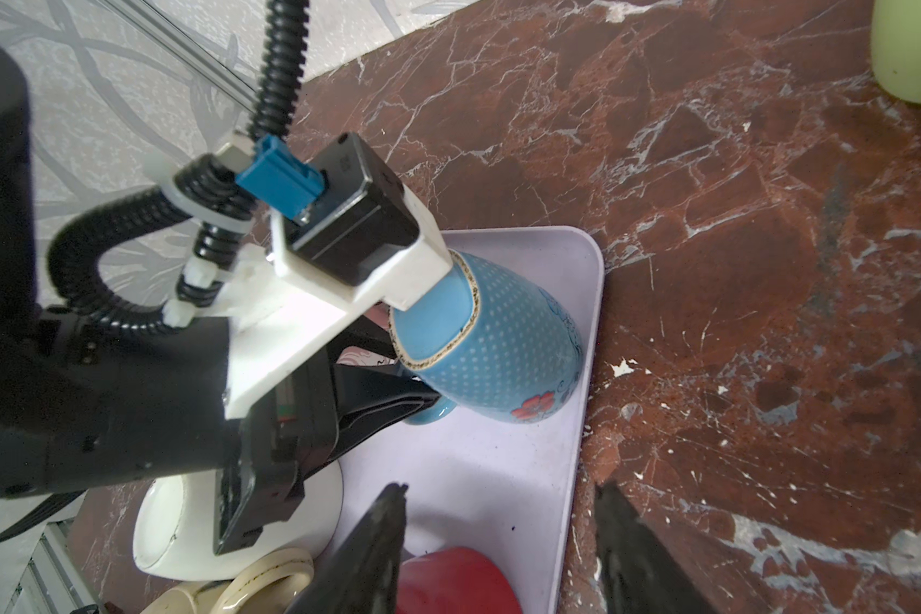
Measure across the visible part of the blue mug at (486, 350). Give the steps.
Physical size ≈ 7.2 cm
Endpoints: (485, 260), (487, 416)
Size in pixels = √((487 - 485)² + (416 - 260)²) = 156 px
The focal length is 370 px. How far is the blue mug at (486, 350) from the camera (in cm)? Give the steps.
Distance from the camera = focal length · physical size / size in pixels = 370 · 7.2 / 156 = 17.1 cm
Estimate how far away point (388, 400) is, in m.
0.17
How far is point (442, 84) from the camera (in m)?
0.42
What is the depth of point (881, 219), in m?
0.18
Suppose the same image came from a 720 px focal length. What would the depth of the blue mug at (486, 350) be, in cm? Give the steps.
Distance from the camera = focal length · physical size / size in pixels = 720 · 7.2 / 156 = 33.2 cm
